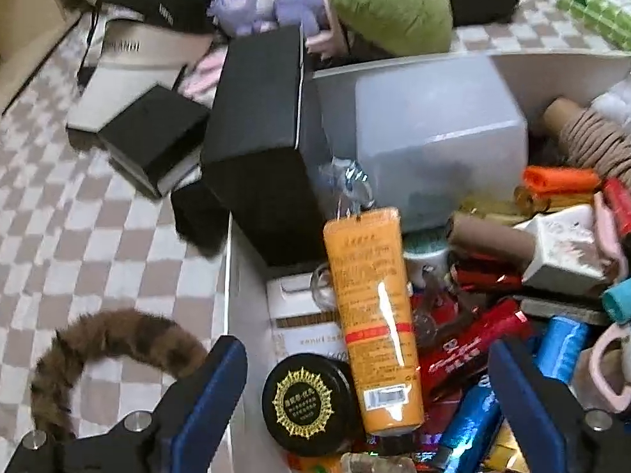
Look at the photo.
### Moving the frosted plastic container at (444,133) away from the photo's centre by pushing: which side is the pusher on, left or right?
Left.

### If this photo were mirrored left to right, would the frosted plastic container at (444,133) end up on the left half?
Yes.

